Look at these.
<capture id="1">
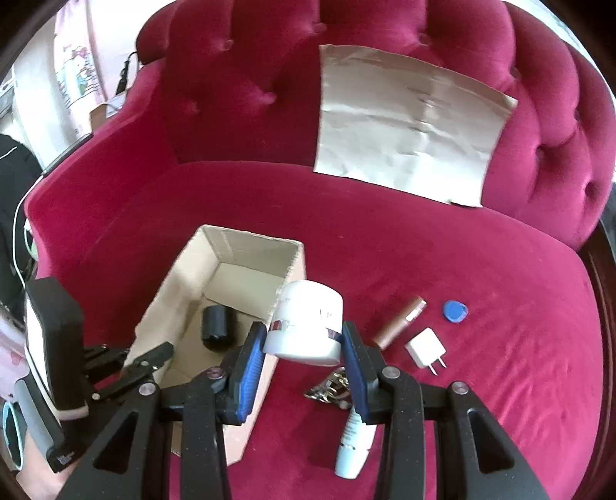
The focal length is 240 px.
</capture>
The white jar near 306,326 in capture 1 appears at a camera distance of 4.0 in.
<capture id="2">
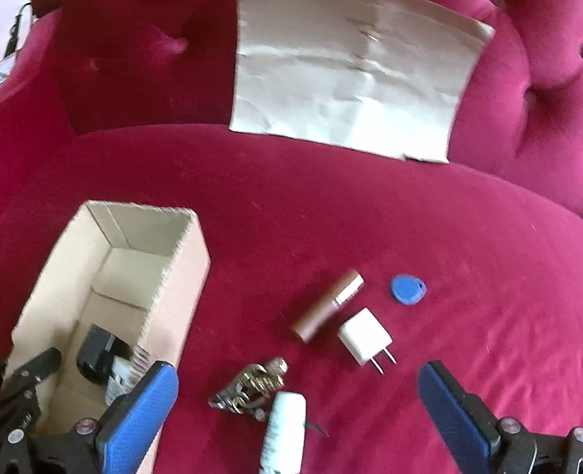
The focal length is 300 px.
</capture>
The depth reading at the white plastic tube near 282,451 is 6.0 in.
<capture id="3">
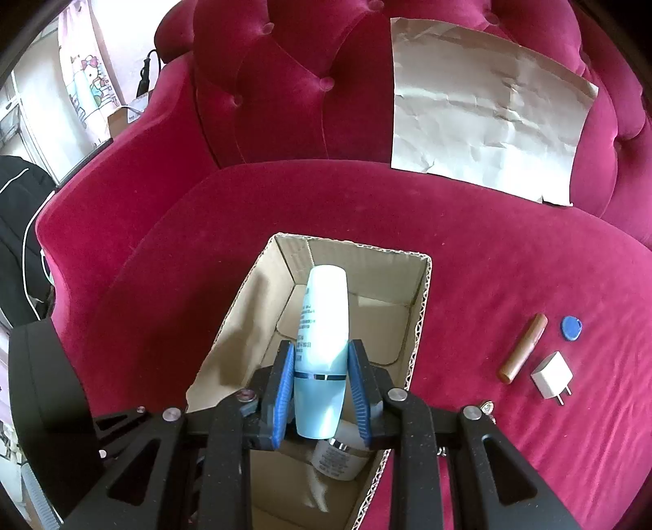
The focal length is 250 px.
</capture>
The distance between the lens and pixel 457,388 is 6.5 in.
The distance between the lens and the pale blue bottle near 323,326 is 4.6 in.
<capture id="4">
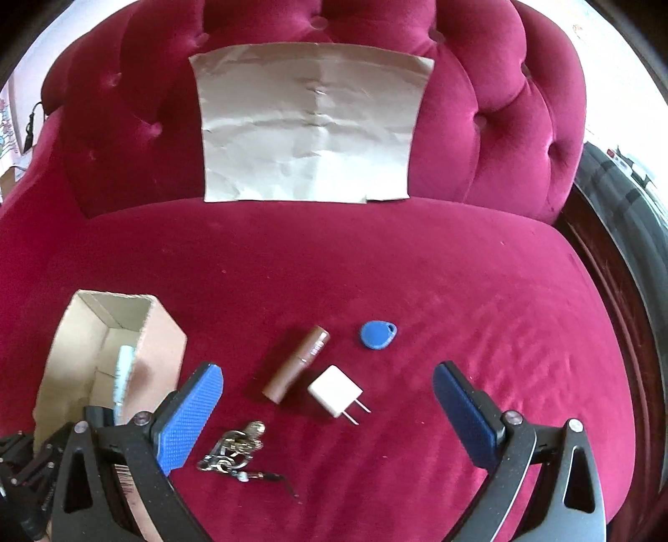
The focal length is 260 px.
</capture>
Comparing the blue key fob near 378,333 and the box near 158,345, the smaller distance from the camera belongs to the box.
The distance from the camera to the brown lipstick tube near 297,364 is 7.8 in.
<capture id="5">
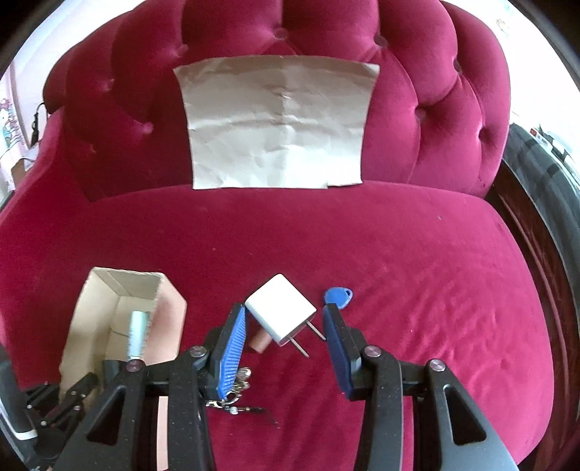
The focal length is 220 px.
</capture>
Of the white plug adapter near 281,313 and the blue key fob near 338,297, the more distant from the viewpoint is the blue key fob.
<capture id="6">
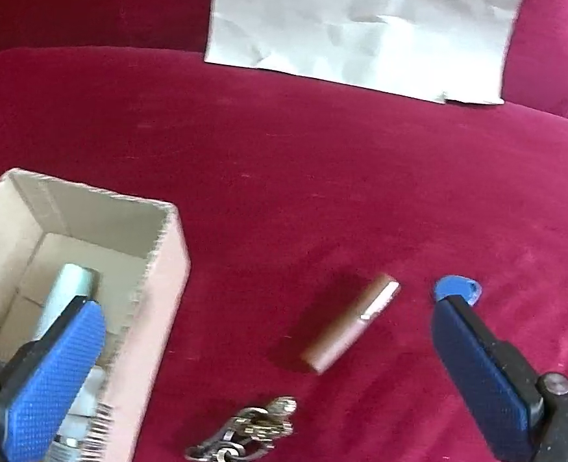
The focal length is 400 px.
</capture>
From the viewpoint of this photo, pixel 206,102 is 13.6 in away.
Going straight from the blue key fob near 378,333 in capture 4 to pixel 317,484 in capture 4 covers 5.5 in.
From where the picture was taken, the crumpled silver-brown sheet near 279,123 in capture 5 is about 12.9 in away.
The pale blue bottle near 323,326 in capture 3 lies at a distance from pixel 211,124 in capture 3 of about 20.5 in.
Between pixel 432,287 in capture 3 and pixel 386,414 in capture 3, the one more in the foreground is pixel 386,414 in capture 3.
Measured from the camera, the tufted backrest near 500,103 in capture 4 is 10.2 in away.
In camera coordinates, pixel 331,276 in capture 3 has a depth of 5.0 in.
